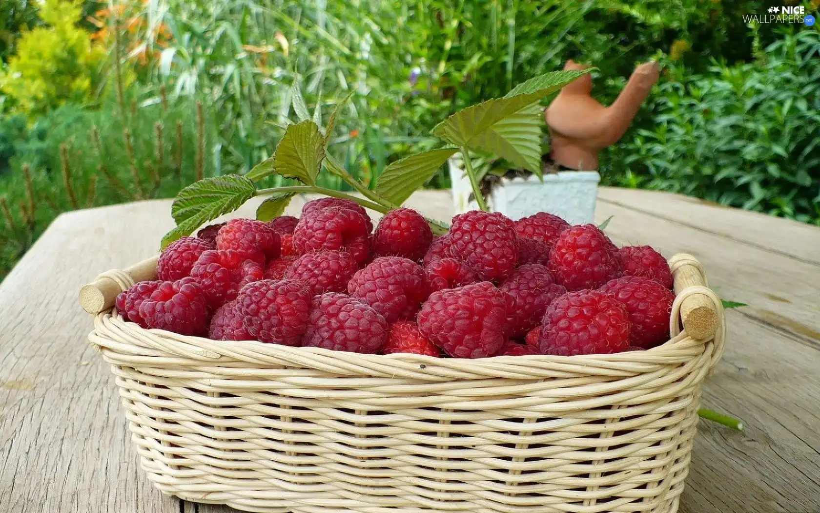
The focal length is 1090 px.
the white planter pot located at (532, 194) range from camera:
58.3 centimeters
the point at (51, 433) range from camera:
37.0 centimeters
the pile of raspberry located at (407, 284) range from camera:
32.2 centimeters
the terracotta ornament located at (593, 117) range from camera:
58.1 centimeters
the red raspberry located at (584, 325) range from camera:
29.9 centimeters
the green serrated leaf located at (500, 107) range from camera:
36.0 centimeters
